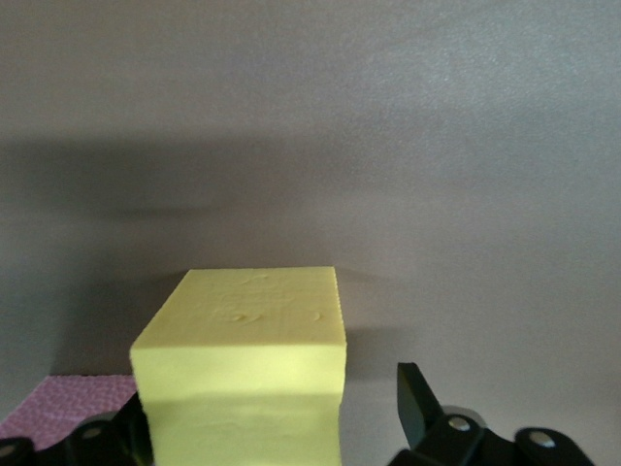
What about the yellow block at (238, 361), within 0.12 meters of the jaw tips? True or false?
true
